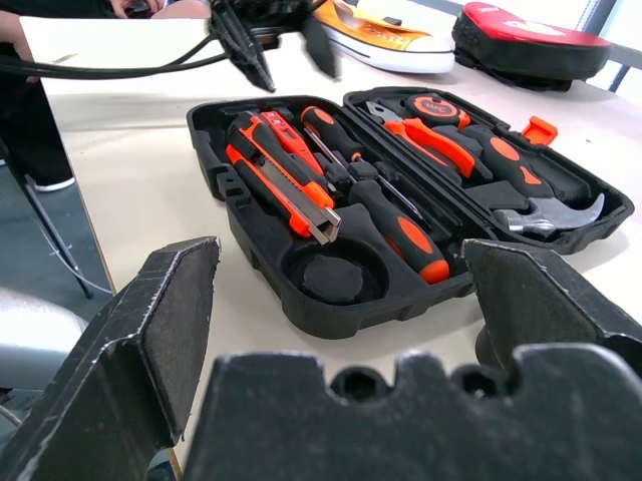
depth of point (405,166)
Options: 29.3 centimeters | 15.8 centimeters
29.3 centimeters
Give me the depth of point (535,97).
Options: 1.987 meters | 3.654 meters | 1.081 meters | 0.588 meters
0.588 meters
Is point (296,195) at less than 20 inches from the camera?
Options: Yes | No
Yes
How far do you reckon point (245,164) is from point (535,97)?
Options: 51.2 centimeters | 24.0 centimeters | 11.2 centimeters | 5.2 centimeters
51.2 centimeters
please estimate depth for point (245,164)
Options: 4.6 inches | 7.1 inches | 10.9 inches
10.9 inches
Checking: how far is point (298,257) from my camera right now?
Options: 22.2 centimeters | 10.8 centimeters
22.2 centimeters
